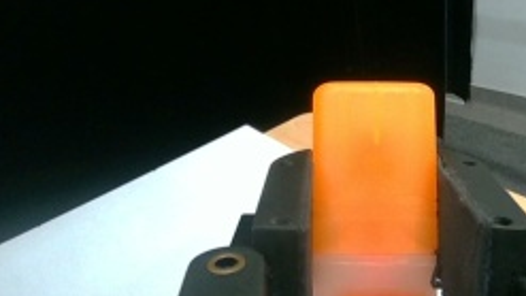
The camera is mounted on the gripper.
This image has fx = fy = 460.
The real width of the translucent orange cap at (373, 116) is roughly 1.0 in.
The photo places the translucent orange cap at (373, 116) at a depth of 3.7 in.
